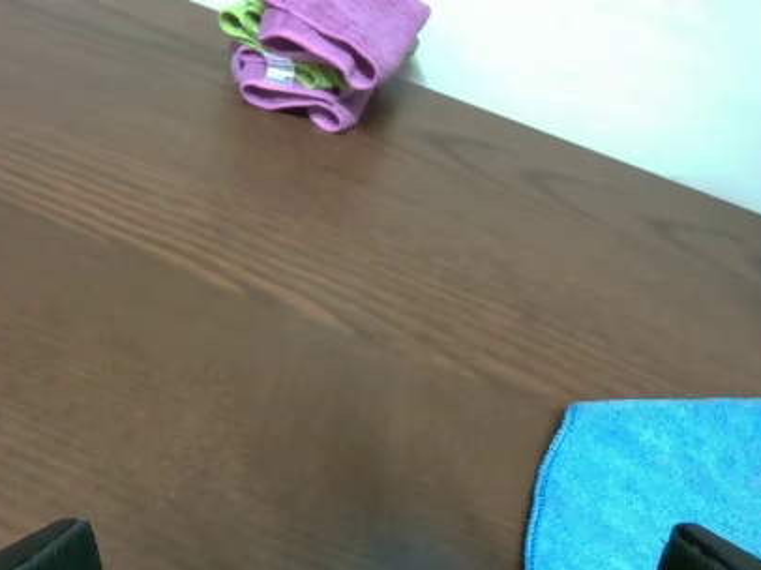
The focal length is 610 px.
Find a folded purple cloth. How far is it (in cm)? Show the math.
Position in the image: (330, 55)
Edges: (265, 45), (411, 45)
Span in the image = 411 - 265 = 146 px
Actual span ≈ 10.8 cm
Depth = focal length · actual span / span in the image = 610 · 10.8 / 146 = 45.1 cm
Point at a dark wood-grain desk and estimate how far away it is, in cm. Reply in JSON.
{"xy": [51, 282], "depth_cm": 29.5}
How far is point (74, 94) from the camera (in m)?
0.41
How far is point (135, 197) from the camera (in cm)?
35.5
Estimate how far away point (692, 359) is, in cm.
39.2
